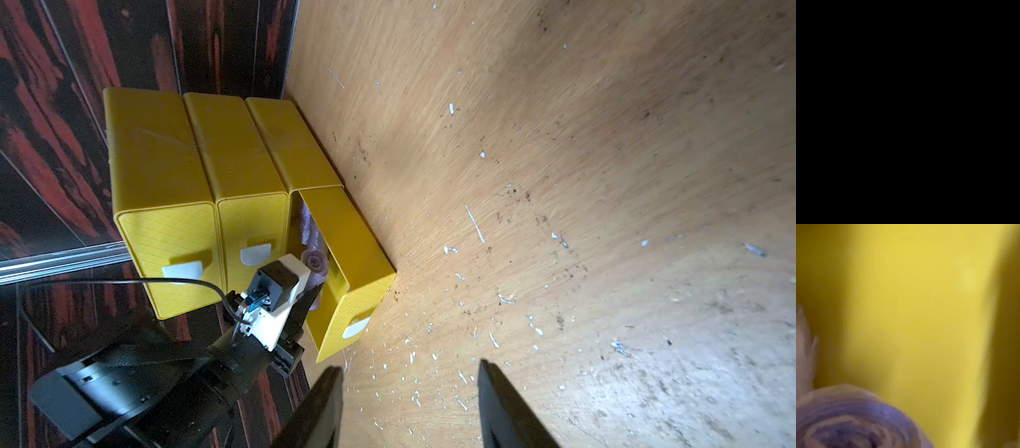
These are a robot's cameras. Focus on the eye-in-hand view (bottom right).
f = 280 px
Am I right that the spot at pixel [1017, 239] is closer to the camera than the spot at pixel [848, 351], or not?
yes
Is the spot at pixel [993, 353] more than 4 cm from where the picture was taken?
yes
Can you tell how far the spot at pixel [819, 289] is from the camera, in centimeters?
11.4
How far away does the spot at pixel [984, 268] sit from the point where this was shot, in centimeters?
9.7
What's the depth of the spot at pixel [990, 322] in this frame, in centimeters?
10.0
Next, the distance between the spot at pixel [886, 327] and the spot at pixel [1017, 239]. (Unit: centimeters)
4.8
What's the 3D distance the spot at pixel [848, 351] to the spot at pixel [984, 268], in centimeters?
5.8
